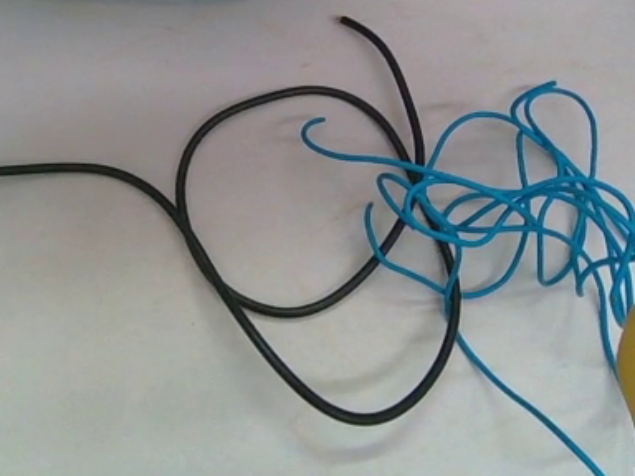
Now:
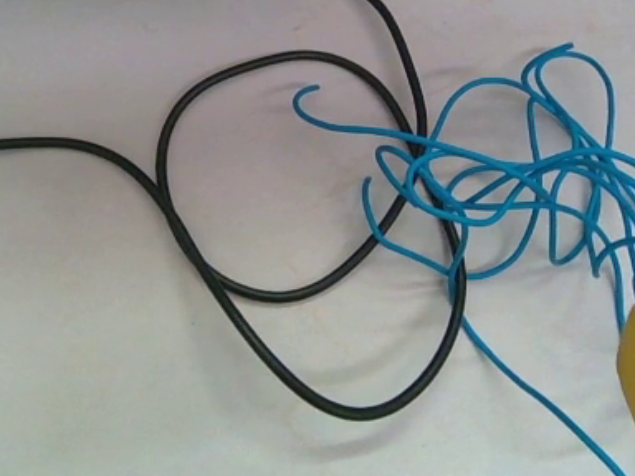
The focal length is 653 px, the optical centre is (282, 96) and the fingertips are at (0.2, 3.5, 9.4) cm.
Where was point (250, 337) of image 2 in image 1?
[263, 349]
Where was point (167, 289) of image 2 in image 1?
[186, 304]
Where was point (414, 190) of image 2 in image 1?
[412, 215]
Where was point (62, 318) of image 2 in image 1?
[88, 330]
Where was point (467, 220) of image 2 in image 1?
[460, 241]
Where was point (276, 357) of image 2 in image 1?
[288, 367]
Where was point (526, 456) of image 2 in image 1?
[518, 464]
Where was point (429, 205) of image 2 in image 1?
[426, 228]
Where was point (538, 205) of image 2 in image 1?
[526, 229]
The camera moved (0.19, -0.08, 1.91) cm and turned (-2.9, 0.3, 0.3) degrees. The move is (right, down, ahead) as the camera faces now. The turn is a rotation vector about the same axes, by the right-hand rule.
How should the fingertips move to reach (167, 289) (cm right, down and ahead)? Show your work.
In image 1: (186, 304)
Lens distortion: small
Corrected for the turn = (186, 304) rotated by (2.9, -0.3, -0.3) degrees = (185, 269)
Disparity in y = 269 - 289 = -20 px
Pixels from centre = 269 - 96 = 173 px
Depth = (focal length × move down - pixels from centre × move ahead) / disparity = (653 × (-0.08) - 173 × 1.91) / (-20) = (-52.24 - 330.43) / (-20) = -382.67 / (-20) = 19.1 cm
Right of the camera = (x - centre x) × depth / focal length = (167 - 282) × 19.1 / 653 = -3.4 cm
Down from the camera = (y - centre y) × depth / focal length = (289 - 96) × 19.1 / 653 = 5.6 cm
Offset = (right, down, depth) - fingertips = (-3.4, 5.6, 19.1) - (0.2, 3.5, 9.4) = (-3.6, 2.1, 9.7) cm
Would closing now pinch that exact spot? no
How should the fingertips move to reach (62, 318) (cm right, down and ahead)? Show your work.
In image 1: (88, 330)
Lens distortion: small
Corrected for the turn = (88, 330) rotated by (2.9, -0.3, -0.3) degrees = (89, 295)
Disparity in x = 89 - 62 = 27 px
Pixels from centre = 89 - 282 = -193 px
Depth = (focal length × move right - pixels from centre × move ahead) / disparity = (653 × 0.19 - (-193) × 1.91) / 27 = (124.07 - (-368.63)) / 27 = 492.7 / 27 = 18.2 cm
Right of the camera = (x - centre x) × depth / focal length = (62 - 282) × 18.2 / 653 = -6.1 cm
Down from the camera = (y - centre y) × depth / focal length = (318 - 96) × 18.2 / 653 = 6.2 cm
Offset = (right, down, depth) - fingertips = (-6.1, 6.2, 18.2) - (0.2, 3.5, 9.4) = (-6.3, 2.7, 8.8) cm
Would closing now pinch that exact spot? no
